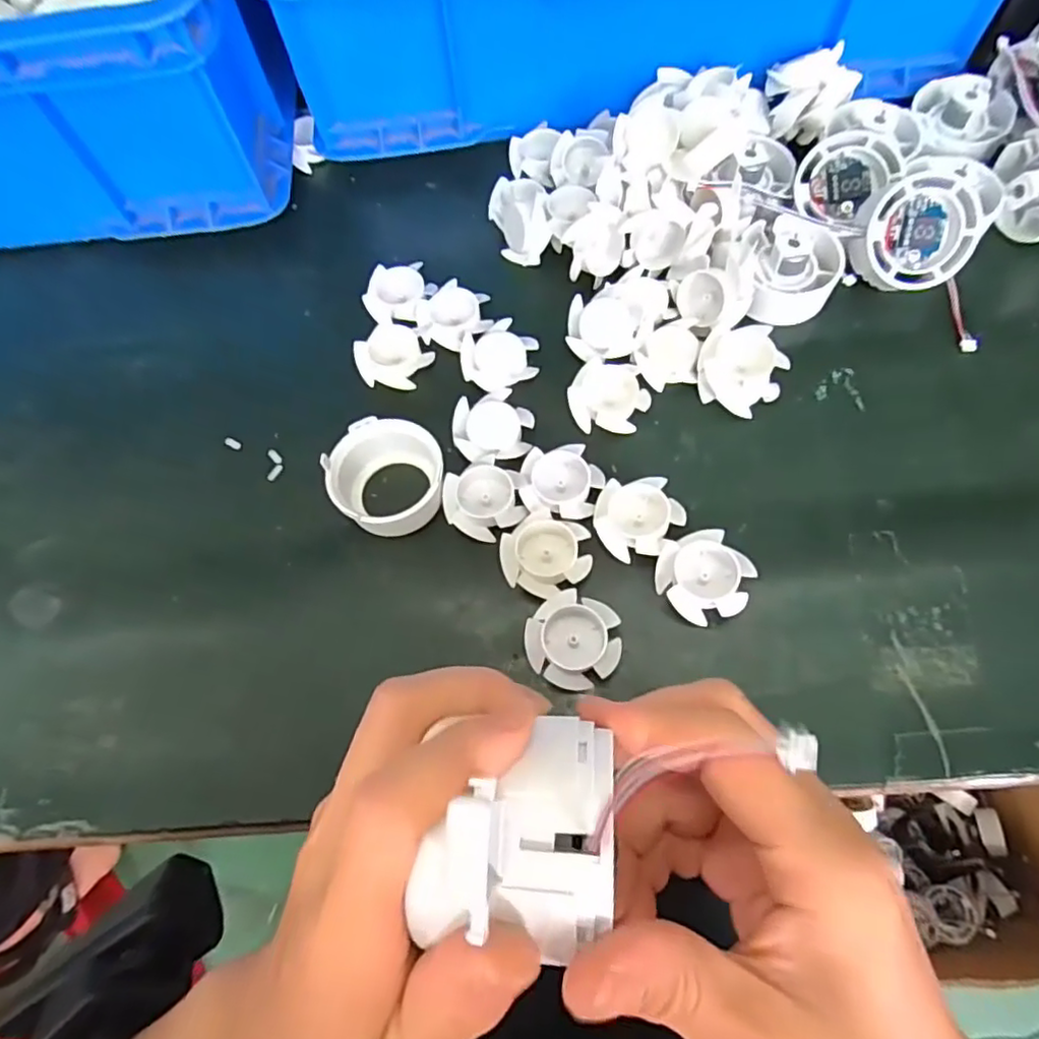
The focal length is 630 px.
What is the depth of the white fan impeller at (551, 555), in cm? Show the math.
Edges: (499, 556), (592, 556)
True span ≈ 4.3 cm
Apparent span = 592 − 499 = 93 px
Depth = focal length × true span / apparent span = 630 × 4.3 / 93 = 29.1 cm
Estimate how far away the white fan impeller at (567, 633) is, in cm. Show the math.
Edges: (574, 588), (574, 692)
True span ≈ 4.5 cm
Apparent span = 692 − 588 = 104 px
Depth = focal length × true span / apparent span = 630 × 4.5 / 104 = 27.3 cm
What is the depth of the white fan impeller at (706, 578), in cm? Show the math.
Edges: (654, 576), (757, 576)
True span ≈ 4.6 cm
Apparent span = 757 − 654 = 103 px
Depth = focal length × true span / apparent span = 630 × 4.6 / 103 = 28.1 cm
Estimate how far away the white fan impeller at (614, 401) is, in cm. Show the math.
Edges: (567, 396), (651, 396)
True span ≈ 4.3 cm
Apparent span = 651 − 567 = 84 px
Depth = focal length × true span / apparent span = 630 × 4.3 / 84 = 32.2 cm
